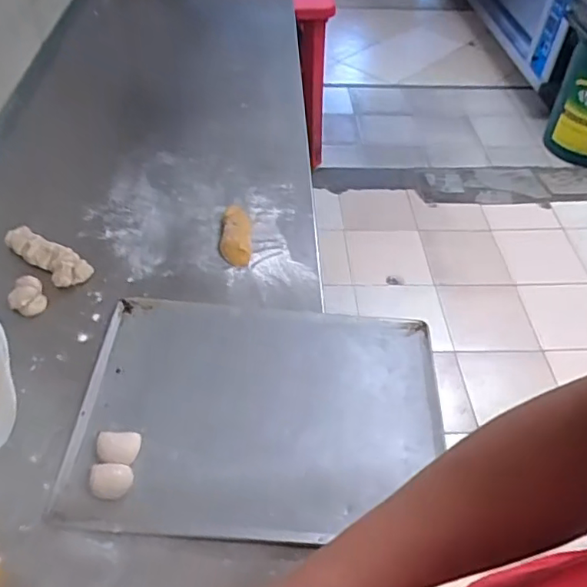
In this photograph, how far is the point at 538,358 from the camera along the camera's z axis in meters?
1.870

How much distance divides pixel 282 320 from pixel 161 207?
1.129 ft

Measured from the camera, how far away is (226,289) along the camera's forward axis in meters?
0.863

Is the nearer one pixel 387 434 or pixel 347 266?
pixel 387 434

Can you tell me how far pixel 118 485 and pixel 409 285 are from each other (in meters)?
1.561

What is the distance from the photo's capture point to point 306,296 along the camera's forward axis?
2.840 feet

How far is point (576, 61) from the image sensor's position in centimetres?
244.9

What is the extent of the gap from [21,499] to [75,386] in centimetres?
15.2

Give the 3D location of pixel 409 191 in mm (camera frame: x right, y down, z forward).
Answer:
(495, -436, 2413)

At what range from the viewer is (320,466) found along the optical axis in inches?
26.93

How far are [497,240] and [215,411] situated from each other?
5.975ft

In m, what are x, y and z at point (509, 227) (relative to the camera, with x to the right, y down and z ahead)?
(0.894, -0.275, 2.333)

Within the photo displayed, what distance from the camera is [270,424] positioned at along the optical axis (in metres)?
0.721

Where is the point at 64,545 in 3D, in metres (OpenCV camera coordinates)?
(-0.243, 0.268, 0.602)

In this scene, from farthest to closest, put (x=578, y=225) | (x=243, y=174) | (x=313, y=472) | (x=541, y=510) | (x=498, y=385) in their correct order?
(x=578, y=225) > (x=498, y=385) > (x=243, y=174) > (x=313, y=472) > (x=541, y=510)

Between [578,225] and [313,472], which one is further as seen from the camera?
[578,225]

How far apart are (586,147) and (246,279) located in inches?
91.27

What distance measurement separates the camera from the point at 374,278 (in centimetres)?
205.1

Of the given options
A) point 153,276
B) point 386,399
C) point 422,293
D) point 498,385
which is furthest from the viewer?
point 422,293

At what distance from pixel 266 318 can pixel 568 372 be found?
1.381 metres

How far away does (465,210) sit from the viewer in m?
2.375

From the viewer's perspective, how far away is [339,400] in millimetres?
747

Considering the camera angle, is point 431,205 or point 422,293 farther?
point 431,205
